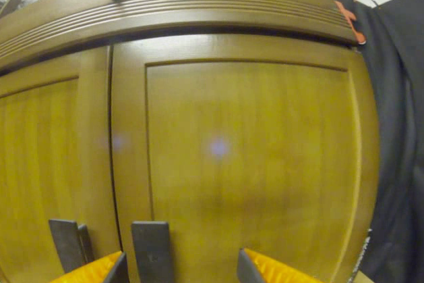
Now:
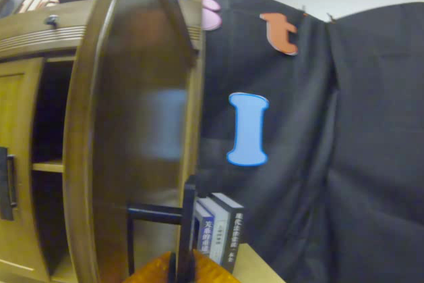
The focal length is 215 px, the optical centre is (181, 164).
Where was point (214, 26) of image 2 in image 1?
hidden
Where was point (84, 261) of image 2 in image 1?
moved
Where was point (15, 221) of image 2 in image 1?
hidden
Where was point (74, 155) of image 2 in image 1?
moved
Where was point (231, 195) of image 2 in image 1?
hidden
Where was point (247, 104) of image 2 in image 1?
hidden
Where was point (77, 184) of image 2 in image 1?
moved
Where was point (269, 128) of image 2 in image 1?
hidden
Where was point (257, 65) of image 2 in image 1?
hidden
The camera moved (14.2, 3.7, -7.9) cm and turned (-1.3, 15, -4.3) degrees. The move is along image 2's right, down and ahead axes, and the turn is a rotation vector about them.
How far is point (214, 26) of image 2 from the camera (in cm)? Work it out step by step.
In image 1: hidden, so can't triangulate
Depth by eye: about 72.5 cm
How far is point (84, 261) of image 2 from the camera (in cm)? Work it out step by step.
In image 1: it moved, so can't triangulate
Depth by eye: about 9.5 cm
